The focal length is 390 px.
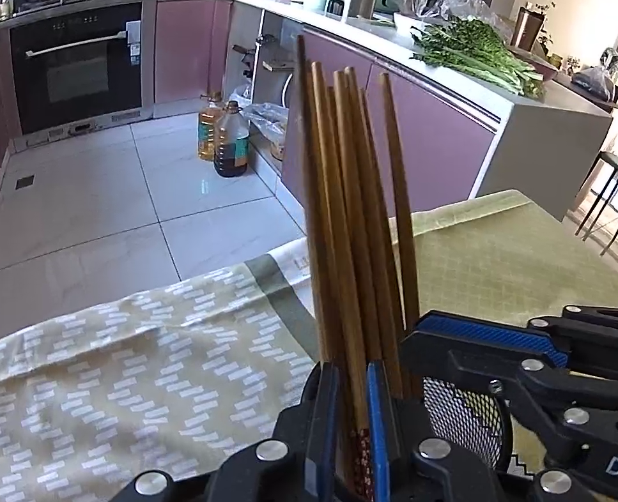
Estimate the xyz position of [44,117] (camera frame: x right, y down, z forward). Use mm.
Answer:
(-1517, -769, 1768)

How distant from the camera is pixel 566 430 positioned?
76mm

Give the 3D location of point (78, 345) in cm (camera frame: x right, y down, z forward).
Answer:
(-16.2, 6.2, 23.5)

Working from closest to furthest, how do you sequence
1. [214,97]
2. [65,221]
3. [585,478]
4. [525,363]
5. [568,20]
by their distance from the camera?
1. [585,478]
2. [525,363]
3. [65,221]
4. [214,97]
5. [568,20]

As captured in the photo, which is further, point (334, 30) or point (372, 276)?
point (334, 30)

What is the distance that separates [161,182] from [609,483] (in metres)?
1.830

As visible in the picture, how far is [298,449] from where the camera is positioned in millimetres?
80

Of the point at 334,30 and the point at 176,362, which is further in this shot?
the point at 334,30

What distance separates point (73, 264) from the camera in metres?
1.264

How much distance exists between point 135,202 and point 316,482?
1.686 m

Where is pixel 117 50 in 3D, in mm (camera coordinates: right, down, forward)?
(-1074, -1101, 1771)

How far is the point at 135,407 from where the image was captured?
21.9cm

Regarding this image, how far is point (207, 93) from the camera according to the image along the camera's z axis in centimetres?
223.6

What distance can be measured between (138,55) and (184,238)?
1.222 m

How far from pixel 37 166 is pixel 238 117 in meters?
1.138

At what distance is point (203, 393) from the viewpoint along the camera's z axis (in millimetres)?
236

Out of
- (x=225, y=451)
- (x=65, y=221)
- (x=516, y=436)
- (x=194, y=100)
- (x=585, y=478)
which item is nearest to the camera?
(x=585, y=478)

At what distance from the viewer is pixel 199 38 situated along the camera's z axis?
1.969 metres

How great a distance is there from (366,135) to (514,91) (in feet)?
2.286

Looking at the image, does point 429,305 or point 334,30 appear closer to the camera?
point 429,305

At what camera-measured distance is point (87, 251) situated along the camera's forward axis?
1320 mm

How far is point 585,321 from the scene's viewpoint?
0.439 ft

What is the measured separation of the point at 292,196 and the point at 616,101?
227.3cm
